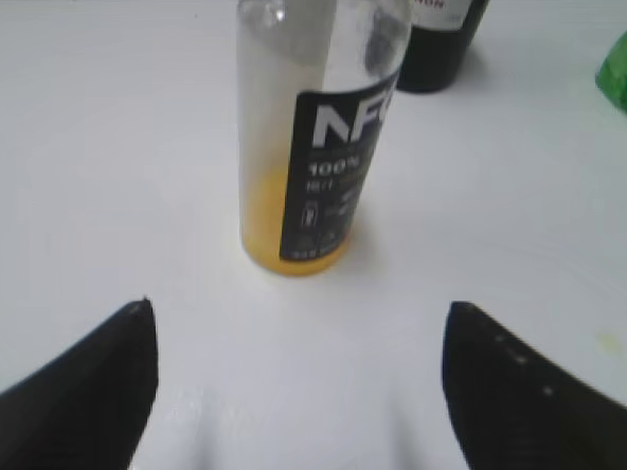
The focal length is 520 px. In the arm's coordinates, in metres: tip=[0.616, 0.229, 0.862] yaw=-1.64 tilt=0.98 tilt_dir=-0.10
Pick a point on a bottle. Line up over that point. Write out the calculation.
Bottle: at (315, 83)
Where the gripper would land: (286, 423)
Offset right in the picture ≈ 0.003 m
Offset up in the picture ≈ 0.069 m
Picture right, in the arm's axes = (cos(yaw), sin(yaw)) = (cos(-1.64), sin(-1.64)) = (-0.069, -0.998)
Picture up, in the arm's axes = (-sin(yaw), cos(yaw)) = (0.998, -0.069)
Move = offset right * picture right + offset up * picture up = 0.003 * (-0.069, -0.998) + 0.069 * (0.998, -0.069) = (0.069, -0.008) m
Target = tip + move = (0.616, 0.229) + (0.069, -0.008) = (0.685, 0.221) m
Length of the move = sqrt(0.069^2 + (-0.008)^2) = 0.069 m
Lined up to begin with (within 0.02 m)? 0.069 >= 0.02, so no
